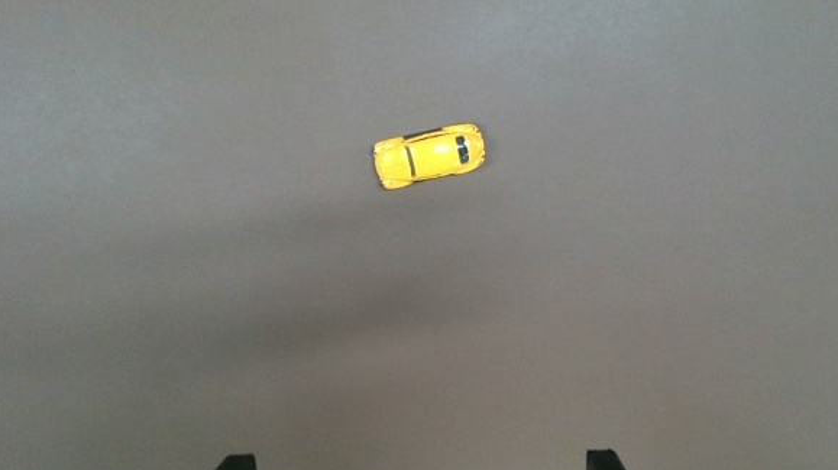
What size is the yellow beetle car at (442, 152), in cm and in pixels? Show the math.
Physical size ≈ 10.3 cm
Endpoints: (376, 167), (484, 143)
Size in the image = √((484 − 376)² + (167 − 143)²) = 111 px
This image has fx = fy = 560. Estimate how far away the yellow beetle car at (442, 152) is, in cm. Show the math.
Distance = focal length × physical size ÷ size in the image = 560 × 10.3 ÷ 111 = 52.0 cm
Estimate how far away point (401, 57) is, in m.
0.520
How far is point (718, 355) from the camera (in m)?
0.598
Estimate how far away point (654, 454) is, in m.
0.633
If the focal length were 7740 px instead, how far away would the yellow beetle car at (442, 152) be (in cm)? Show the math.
Distance = focal length × physical size ÷ size in the image = 7740 × 10.3 ÷ 111 = 718.2 cm
